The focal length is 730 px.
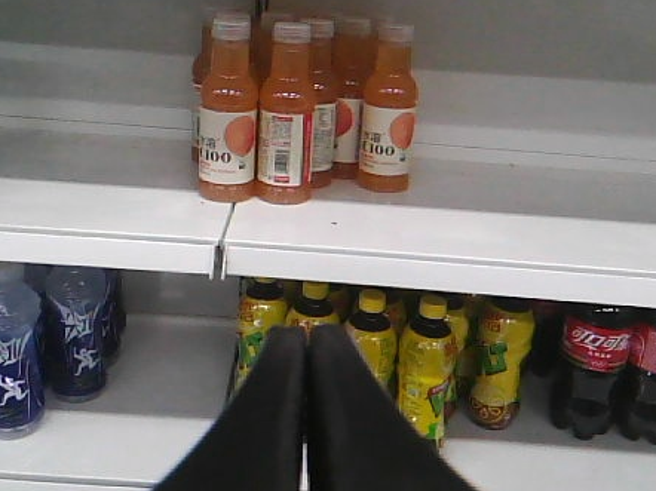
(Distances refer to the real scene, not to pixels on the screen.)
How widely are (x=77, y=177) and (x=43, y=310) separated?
176mm

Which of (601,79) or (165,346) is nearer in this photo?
(601,79)

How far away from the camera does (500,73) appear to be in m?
0.987

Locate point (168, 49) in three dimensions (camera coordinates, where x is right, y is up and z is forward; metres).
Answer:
(-0.215, 0.264, 0.971)

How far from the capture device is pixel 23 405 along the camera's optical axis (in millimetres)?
864

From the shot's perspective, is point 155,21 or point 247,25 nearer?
point 247,25

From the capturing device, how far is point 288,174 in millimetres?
803

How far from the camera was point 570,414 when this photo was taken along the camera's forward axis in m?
0.951

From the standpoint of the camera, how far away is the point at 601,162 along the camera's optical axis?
1.026 meters

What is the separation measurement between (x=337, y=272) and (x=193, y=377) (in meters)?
0.384

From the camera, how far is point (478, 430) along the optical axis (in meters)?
0.954

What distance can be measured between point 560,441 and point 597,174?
35.3 centimetres

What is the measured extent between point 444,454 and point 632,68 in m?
0.557

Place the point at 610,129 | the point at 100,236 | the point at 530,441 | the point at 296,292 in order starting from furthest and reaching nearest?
the point at 610,129 > the point at 530,441 > the point at 296,292 > the point at 100,236

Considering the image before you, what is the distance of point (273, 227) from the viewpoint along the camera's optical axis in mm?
758

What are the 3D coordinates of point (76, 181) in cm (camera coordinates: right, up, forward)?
(-28.8, 7.3, 83.1)

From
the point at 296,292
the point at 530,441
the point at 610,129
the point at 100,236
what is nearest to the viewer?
the point at 100,236

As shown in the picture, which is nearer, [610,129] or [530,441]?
[530,441]

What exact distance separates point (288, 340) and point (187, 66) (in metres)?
0.925

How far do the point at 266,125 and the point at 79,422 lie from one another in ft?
1.437

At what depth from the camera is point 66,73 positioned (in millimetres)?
980

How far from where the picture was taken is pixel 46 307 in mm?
895

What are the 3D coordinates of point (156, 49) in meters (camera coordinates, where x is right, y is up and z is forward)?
(-0.231, 0.264, 0.971)
